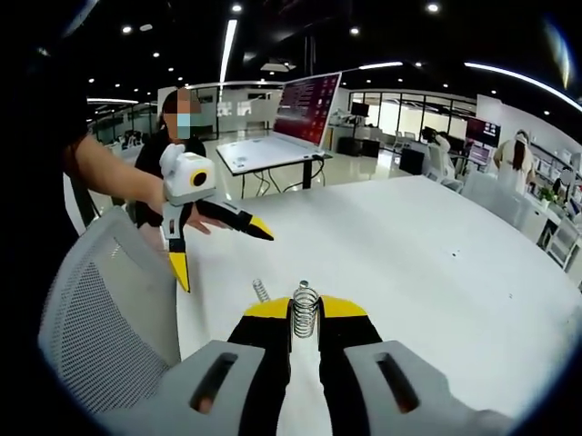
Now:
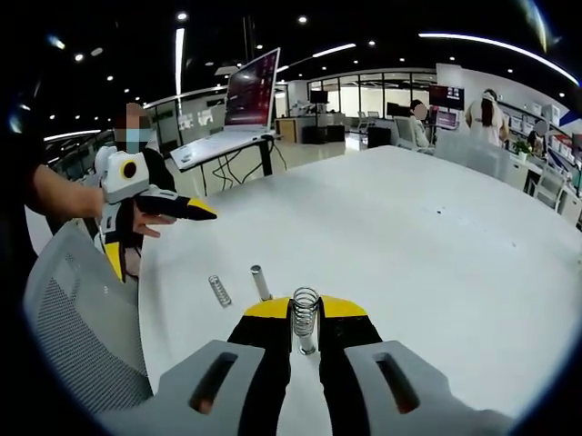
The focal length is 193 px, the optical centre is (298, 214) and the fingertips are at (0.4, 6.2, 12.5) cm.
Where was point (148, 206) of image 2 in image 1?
[208, 210]
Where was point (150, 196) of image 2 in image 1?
[213, 203]
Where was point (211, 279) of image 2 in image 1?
[255, 282]
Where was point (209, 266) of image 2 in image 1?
[253, 269]
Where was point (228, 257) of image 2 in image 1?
[271, 264]
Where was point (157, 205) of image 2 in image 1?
[218, 213]
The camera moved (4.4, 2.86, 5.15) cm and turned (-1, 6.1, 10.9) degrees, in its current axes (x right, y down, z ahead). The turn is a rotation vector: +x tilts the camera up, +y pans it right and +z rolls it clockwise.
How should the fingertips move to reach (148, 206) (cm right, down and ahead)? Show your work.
Match in image 1: (208, 210)
Lens distortion: too large to triangulate
Depth ≈ 22.4 cm
Right of the camera ≈ -22.4 cm
Down from the camera ≈ -1.2 cm
Offset = (right, down, depth) − fingertips = (-22.4, -1.2, 22.4) − (0.4, 6.2, 12.5) = (-22.8, -7.4, 9.9) cm
Would the fingertips close on that exact spot? no
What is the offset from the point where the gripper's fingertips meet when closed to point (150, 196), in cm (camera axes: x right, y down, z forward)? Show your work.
Match in image 1: (213, 203)
Lens distortion: too large to triangulate
Depth ≈ 22.2 cm
Right of the camera ≈ -21.8 cm
Down from the camera ≈ -2.7 cm
Offset = (right, down, depth) − fingertips = (-21.8, -2.7, 22.2) − (0.4, 6.2, 12.5) = (-22.2, -8.9, 9.7) cm
Would the fingertips close on that exact spot? no
